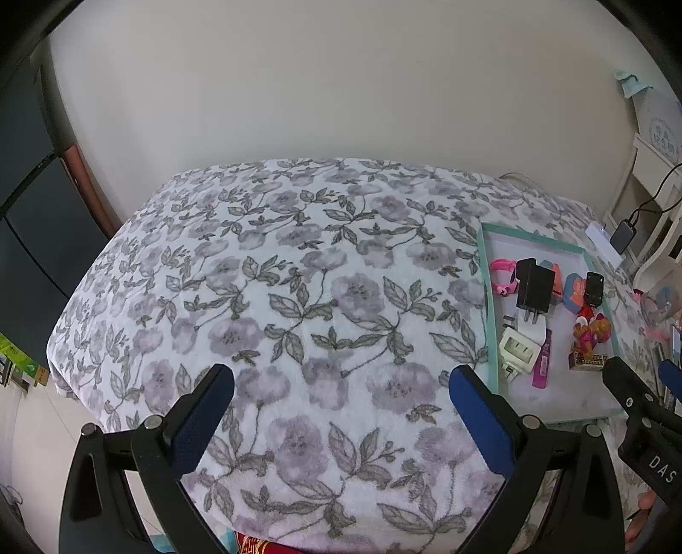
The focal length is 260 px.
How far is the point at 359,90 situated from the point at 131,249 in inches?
25.23

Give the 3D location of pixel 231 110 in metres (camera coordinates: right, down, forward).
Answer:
(-0.295, -0.498, 0.542)

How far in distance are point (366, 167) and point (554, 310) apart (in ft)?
1.541

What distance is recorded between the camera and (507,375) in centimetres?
24.0

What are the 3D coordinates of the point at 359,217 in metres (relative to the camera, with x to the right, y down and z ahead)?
(0.033, -0.127, 0.428)

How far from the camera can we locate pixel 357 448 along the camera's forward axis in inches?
8.85

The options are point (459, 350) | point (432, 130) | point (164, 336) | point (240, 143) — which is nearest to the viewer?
point (459, 350)

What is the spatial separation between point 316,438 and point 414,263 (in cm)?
25.9

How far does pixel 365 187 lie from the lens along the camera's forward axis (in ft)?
1.588

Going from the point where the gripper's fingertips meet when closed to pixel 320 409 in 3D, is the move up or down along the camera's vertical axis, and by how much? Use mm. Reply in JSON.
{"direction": "down", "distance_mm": 85}

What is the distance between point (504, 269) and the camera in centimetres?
33.3

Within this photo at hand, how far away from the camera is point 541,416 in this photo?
0.208 metres

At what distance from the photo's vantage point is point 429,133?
1.629 feet

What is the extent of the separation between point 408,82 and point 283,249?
0.453 meters

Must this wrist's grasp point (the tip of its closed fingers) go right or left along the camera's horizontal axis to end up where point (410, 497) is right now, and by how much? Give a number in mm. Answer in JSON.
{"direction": "right", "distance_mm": 67}

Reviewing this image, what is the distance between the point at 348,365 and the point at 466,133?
55.6 centimetres

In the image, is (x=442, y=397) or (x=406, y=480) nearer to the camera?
(x=406, y=480)

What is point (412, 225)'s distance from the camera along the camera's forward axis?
406 mm

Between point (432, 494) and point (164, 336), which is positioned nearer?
point (432, 494)

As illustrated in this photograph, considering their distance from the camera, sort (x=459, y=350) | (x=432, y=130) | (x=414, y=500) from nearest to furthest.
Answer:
(x=414, y=500) → (x=459, y=350) → (x=432, y=130)

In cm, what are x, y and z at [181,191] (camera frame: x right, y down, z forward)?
(-44.0, -28.1, 59.2)

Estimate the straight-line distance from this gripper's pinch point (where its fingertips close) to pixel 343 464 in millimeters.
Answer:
156

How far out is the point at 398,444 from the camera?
223 mm

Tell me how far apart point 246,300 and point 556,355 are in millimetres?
425

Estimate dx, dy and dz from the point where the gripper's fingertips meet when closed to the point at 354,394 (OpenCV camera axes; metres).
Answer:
(0.015, 0.071, 0.129)

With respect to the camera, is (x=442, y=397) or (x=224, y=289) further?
(x=224, y=289)

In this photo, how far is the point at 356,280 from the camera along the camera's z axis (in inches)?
13.75
